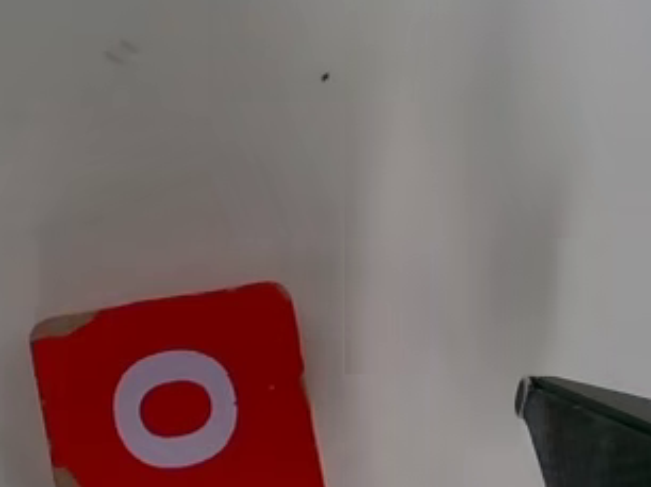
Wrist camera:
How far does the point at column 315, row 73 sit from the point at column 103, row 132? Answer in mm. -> 31 millimeters
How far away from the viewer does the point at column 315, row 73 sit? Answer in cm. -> The camera is 12.1 centimeters from the point at column 315, row 73.
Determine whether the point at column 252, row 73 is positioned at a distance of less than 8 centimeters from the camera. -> no
